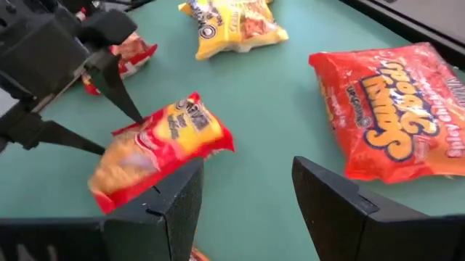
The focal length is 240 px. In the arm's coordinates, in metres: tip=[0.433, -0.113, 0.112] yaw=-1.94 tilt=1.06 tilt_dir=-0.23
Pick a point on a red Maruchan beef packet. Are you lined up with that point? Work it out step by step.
Red Maruchan beef packet: pixel (393, 89)
Where the gripper would land, going straight down: (276, 237)
Gap right in the picture ~ 0.112 m
Gap up in the picture ~ 0.096 m
Picture right, in the arm's axes = (cos(yaw), sin(yaw)) = (cos(-1.94), sin(-1.94)) = (-0.361, -0.933)
Picture up, in the arm's axes = (-sin(yaw), cos(yaw)) = (0.933, -0.361)
Move = gap right * picture right + gap up * picture up = 0.112 * (-0.361, -0.933) + 0.096 * (0.933, -0.361) = (0.049, -0.139) m
Target = tip + move = (0.433, -0.113) + (0.049, -0.139) = (0.482, -0.252) m
Length of the move = sqrt(0.049**2 + (-0.139)**2) = 0.147 m
Lined up (within 0.02 m)? 0.147 >= 0.02, so no
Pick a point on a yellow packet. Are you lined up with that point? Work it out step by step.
Yellow packet: pixel (240, 27)
Where the gripper would land, going straight down: (276, 237)
Gap right in the picture ~ -0.014 m
Gap up in the picture ~ 0.247 m
Picture right, in the arm's axes = (cos(yaw), sin(yaw)) = (cos(-1.94), sin(-1.94)) = (-0.361, -0.933)
Picture up, in the arm's axes = (-sin(yaw), cos(yaw)) = (0.933, -0.361)
Move = gap right * picture right + gap up * picture up = -0.014 * (-0.361, -0.933) + 0.247 * (0.933, -0.361) = (0.236, -0.076) m
Target = tip + move = (0.433, -0.113) + (0.236, -0.076) = (0.669, -0.189) m
Length of the move = sqrt(0.236**2 + (-0.076)**2) = 0.248 m
Lined up (within 0.02 m)? 0.248 >= 0.02, so no
